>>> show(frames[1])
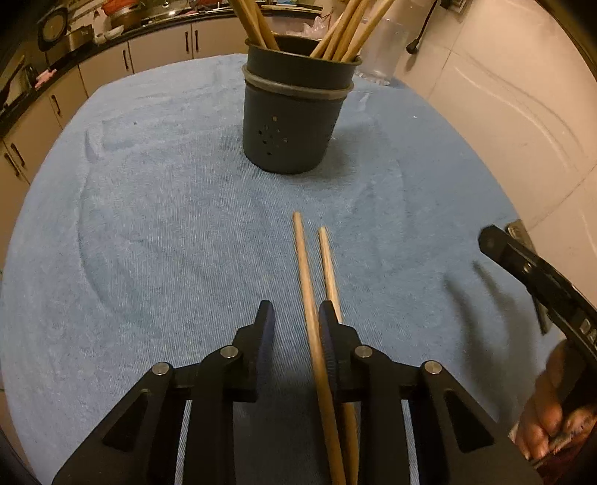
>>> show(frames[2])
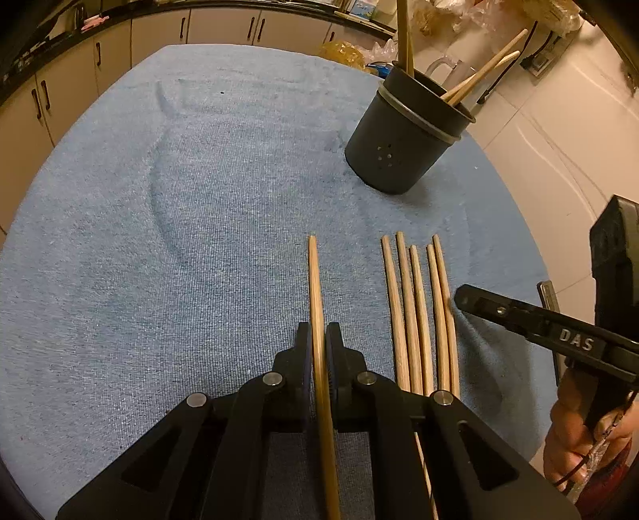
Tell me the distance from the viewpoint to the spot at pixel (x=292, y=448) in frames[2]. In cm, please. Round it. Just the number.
10
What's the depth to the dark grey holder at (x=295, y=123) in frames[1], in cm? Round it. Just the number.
14
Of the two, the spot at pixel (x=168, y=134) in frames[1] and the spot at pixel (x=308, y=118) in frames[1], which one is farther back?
spot at pixel (x=168, y=134) in frames[1]
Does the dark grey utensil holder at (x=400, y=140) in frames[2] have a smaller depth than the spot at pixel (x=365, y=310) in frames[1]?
No
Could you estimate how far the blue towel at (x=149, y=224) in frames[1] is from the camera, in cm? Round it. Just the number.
14
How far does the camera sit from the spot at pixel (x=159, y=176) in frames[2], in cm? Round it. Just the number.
14
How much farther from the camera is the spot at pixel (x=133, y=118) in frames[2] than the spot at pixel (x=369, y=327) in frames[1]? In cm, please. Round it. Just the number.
2
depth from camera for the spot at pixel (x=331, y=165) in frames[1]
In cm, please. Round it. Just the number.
19
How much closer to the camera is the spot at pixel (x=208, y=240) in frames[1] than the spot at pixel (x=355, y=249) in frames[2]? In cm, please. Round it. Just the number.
2
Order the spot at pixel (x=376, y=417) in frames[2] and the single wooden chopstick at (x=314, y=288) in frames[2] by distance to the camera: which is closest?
spot at pixel (x=376, y=417) in frames[2]
